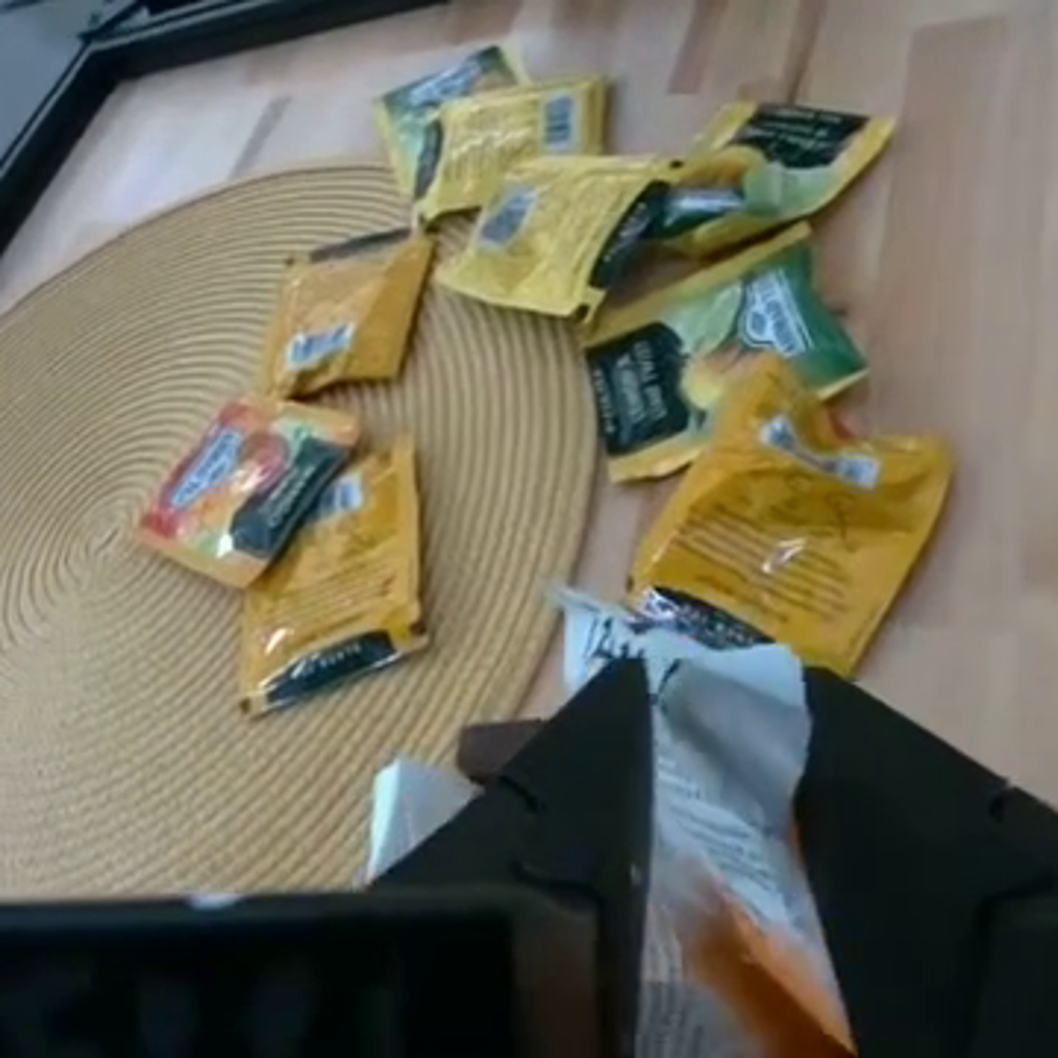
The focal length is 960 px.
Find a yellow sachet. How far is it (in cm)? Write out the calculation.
Pixel: (800, 512)
Endpoints: (688, 474), (899, 584)
Size in the image = √((899 - 688)² + (584 - 474)²) = 238 px
Actual size ≈ 5.9 cm
Depth = focal length × actual size / size in the image = 960 × 5.9 / 238 = 23.8 cm
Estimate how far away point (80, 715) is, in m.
0.29
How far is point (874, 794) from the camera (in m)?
0.08
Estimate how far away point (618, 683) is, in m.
0.10
